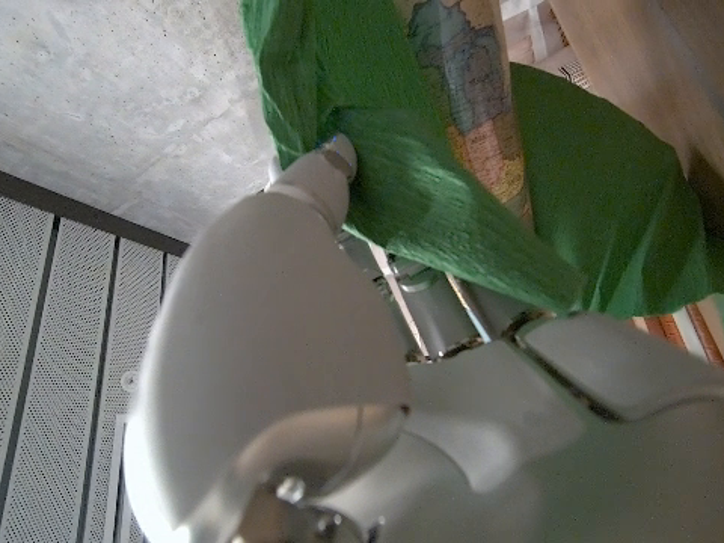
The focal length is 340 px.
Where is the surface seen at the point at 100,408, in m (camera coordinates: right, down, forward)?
(-0.888, 0.426, 1.087)

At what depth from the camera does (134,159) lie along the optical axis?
42.63 inches

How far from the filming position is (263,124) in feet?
3.461

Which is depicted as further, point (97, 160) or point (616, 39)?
point (97, 160)

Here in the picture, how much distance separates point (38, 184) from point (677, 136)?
163.6cm

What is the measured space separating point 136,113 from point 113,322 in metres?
0.698

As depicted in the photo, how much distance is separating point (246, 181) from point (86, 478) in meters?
1.040

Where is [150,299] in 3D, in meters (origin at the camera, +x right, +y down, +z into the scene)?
(-0.879, 0.107, 1.346)

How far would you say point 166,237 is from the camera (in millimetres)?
1497

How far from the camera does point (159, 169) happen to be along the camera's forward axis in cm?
114.4

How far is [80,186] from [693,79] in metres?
1.545

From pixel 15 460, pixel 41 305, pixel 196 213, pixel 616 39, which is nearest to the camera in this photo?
pixel 616 39

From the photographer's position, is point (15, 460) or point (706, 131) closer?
point (706, 131)

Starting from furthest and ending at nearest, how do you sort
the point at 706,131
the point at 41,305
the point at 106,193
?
the point at 106,193 → the point at 41,305 → the point at 706,131

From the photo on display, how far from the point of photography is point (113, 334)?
1.189 meters

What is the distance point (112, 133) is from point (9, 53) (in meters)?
0.255

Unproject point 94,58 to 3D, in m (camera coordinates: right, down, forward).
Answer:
(-0.647, -0.472, 0.791)

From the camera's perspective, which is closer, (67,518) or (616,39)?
(616,39)

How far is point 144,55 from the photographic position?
0.807 metres

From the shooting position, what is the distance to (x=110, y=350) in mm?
1164

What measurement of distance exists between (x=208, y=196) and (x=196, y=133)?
314 millimetres

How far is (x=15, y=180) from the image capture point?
105.7 centimetres

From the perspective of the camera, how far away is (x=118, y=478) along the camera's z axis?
3.508ft
